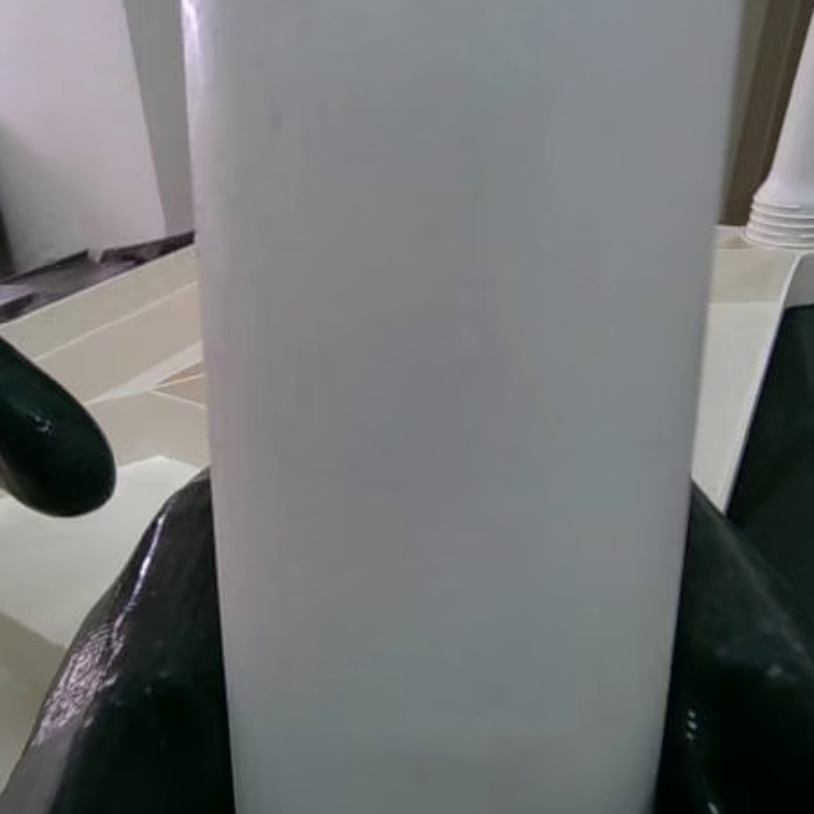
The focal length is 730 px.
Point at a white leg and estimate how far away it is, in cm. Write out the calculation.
Location: (479, 486)
Endpoints: (213, 409), (693, 409)
Size in pixels = 693 − 213 = 480 px
Physical size ≈ 3.7 cm
Distance from the camera = focal length × physical size ÷ size in pixels = 730 × 3.7 ÷ 480 = 5.6 cm
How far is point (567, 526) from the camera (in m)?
0.05
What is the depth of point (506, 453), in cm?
5.2
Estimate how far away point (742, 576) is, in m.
0.06
